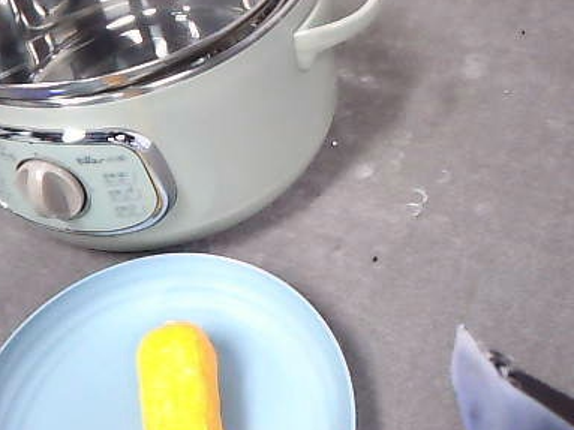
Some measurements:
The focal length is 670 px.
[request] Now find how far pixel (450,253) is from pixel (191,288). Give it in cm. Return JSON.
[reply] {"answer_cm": 15}
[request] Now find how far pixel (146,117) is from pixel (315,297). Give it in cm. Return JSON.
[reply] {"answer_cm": 14}
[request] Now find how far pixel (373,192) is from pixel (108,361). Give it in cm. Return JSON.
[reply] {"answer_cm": 20}
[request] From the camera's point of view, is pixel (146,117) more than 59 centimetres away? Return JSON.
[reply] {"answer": false}
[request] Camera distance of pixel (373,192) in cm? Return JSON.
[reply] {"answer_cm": 44}
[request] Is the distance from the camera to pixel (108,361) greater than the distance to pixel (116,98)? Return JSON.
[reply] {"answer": true}
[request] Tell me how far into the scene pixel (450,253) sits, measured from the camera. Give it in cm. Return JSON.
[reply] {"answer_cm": 40}
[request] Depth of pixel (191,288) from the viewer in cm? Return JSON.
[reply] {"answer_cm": 39}
